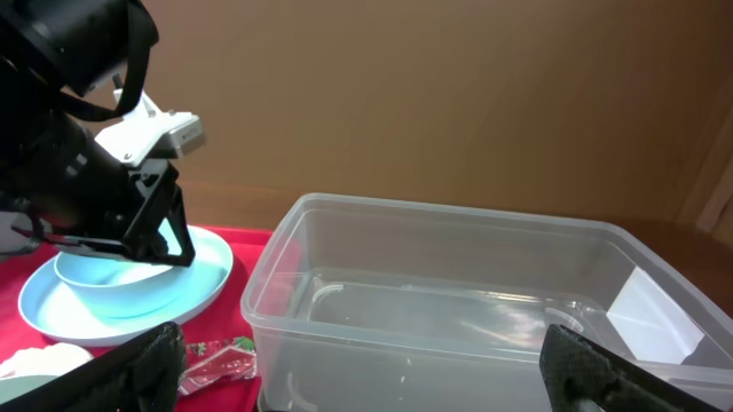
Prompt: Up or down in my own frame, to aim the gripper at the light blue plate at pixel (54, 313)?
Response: down

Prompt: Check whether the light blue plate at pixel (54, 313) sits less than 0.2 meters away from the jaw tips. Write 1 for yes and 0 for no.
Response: 0

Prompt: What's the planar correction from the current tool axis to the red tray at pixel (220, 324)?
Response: 0.132 meters left, 0.170 meters down

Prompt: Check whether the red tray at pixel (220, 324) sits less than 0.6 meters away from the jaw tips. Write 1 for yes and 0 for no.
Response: 1

